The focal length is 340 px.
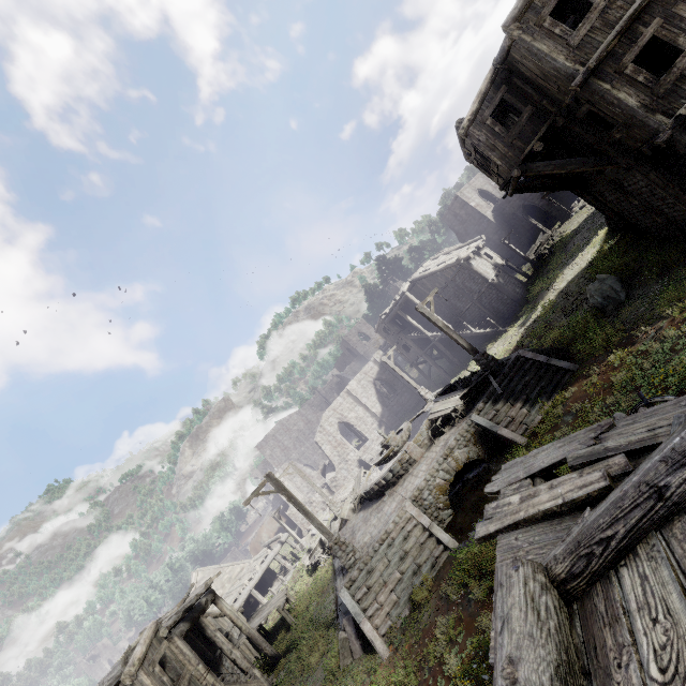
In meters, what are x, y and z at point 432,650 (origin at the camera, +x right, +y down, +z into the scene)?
(2.24, 7.70, 8.60)

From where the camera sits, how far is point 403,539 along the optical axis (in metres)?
12.2

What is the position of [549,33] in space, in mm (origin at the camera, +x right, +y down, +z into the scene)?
(6143, -9206, 10211)

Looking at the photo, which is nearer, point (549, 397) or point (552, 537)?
point (552, 537)

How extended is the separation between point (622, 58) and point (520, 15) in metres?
3.21

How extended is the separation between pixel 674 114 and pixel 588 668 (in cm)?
1342

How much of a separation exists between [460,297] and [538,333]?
1256 cm

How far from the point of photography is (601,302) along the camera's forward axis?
14586mm

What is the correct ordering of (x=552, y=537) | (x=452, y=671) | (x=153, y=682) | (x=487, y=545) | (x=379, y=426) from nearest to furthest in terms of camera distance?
(x=552, y=537) < (x=452, y=671) < (x=487, y=545) < (x=153, y=682) < (x=379, y=426)

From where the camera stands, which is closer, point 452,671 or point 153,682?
point 452,671

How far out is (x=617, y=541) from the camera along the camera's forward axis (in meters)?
2.38

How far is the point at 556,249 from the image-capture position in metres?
30.4

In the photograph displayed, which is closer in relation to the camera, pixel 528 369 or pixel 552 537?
pixel 552 537

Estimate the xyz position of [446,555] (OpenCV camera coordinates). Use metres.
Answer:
(3.37, 6.93, 11.16)

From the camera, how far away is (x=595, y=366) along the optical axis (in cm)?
1209

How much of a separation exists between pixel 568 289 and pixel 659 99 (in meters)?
14.1

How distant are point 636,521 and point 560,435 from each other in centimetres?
963

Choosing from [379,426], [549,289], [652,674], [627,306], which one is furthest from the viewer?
[379,426]

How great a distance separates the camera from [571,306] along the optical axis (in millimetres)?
19469

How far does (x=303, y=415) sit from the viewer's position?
59000mm

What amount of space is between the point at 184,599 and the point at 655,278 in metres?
22.6

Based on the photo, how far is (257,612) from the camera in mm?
21250

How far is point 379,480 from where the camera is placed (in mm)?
16578
